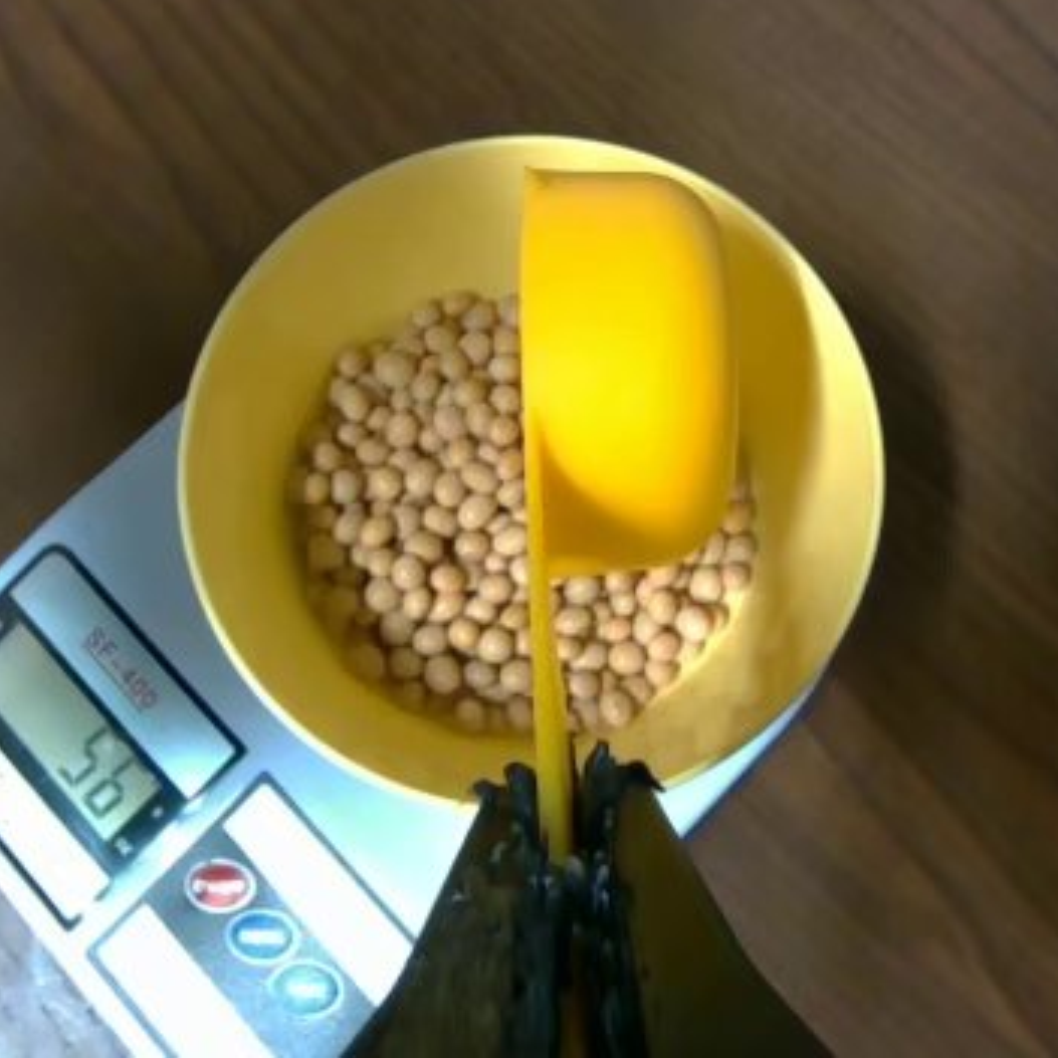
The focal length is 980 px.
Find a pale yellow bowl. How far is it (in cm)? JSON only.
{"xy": [411, 233], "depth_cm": 19.1}
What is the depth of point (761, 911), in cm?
22.6
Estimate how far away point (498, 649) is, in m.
0.191
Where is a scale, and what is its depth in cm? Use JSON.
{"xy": [218, 872], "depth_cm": 21.1}
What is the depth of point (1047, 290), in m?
0.263
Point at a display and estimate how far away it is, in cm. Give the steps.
Location: (22, 682)
Opposite edges: (33, 755), (92, 704)
Apparent size = sqrt((92 - 33)^2 + (755 - 704)^2) = 78 px
Physical size: about 1.8 cm
Depth = focal length * physical size / apparent size = 980 * 1.8 / 78 = 22.6 cm
